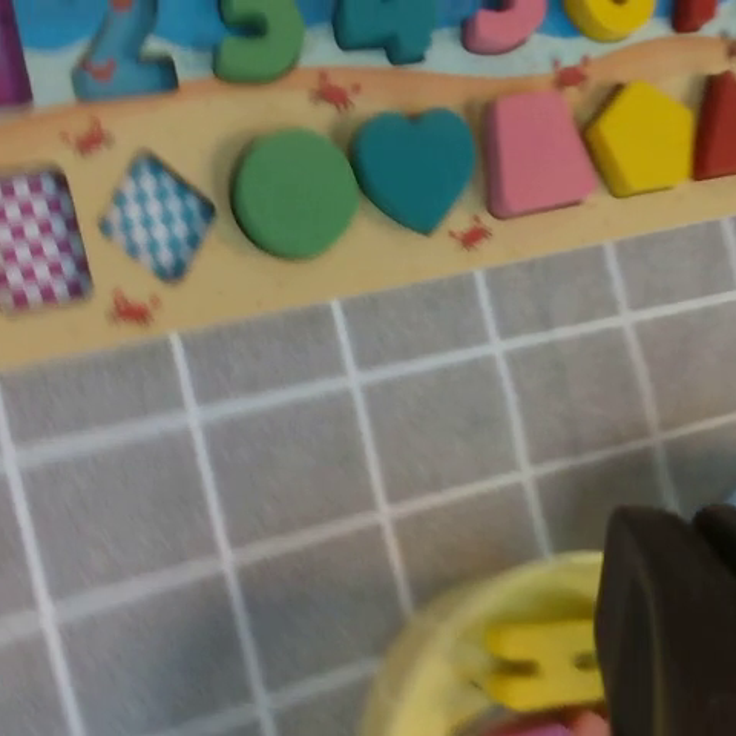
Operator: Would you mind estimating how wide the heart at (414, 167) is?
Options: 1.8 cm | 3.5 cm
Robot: 3.5 cm
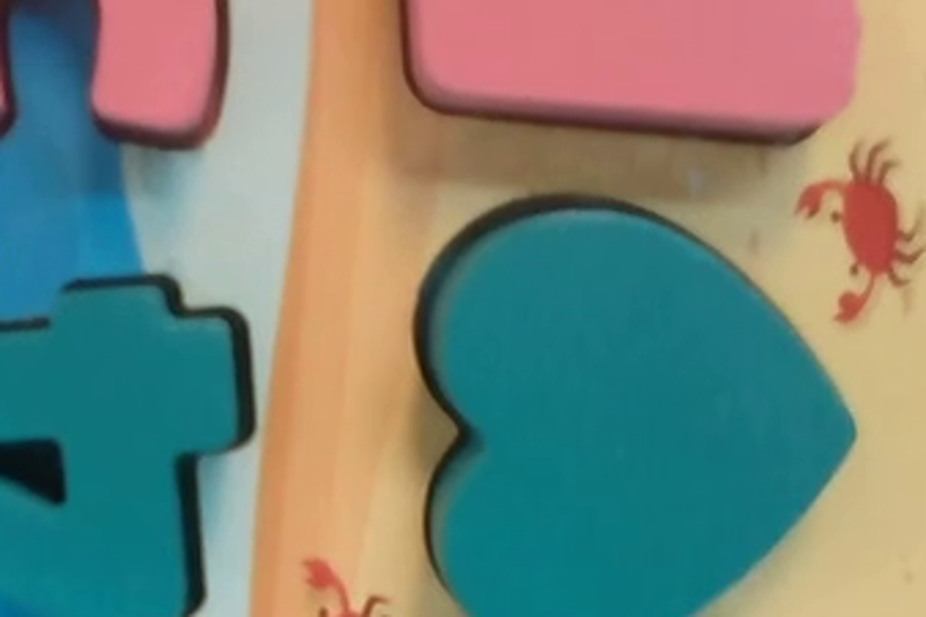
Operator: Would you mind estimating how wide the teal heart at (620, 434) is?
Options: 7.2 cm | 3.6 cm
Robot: 3.6 cm
